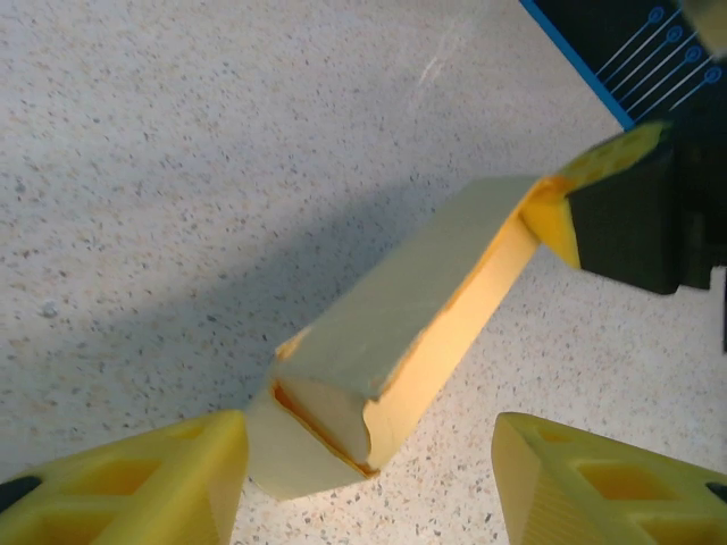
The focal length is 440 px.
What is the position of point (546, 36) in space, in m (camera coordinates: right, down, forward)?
(0.262, -0.336, 0.626)

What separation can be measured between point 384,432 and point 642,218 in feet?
0.403

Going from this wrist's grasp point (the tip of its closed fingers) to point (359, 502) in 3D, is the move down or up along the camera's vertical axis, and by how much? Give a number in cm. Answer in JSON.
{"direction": "down", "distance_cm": 8.0}

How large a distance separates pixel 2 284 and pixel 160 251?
0.229 ft

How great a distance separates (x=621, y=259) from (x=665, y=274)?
16 millimetres

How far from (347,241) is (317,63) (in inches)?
7.14

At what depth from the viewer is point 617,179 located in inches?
6.22

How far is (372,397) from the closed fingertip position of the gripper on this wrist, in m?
0.012

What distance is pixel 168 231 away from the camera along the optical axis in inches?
9.74

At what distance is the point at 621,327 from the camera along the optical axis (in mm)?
370

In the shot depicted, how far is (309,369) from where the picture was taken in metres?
0.120

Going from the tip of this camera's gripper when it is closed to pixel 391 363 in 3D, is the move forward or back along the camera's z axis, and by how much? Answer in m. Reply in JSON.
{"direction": "forward", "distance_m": 0.018}

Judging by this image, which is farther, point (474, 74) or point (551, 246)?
point (474, 74)

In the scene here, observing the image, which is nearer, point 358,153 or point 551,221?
point 551,221

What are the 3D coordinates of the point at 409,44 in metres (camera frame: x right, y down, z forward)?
(0.048, -0.236, 0.457)

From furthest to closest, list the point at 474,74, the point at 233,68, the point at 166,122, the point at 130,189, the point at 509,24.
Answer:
the point at 509,24, the point at 474,74, the point at 233,68, the point at 166,122, the point at 130,189

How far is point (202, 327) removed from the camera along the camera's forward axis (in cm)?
22.9

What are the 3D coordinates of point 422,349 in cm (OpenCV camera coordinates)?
(1.6, 2.1, 11.8)

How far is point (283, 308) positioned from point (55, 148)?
6.11 inches

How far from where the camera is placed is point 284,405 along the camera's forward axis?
0.426 feet

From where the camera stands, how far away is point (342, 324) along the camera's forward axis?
0.134 m

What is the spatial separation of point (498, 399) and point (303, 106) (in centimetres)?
25.6

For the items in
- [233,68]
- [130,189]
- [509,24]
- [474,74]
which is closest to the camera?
[130,189]

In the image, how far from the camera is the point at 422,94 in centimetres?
41.9

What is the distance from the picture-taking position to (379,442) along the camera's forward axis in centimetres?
11.5

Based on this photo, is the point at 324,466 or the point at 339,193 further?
the point at 339,193

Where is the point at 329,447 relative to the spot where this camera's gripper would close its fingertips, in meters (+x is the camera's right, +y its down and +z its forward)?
(-0.011, 0.017, 0.035)
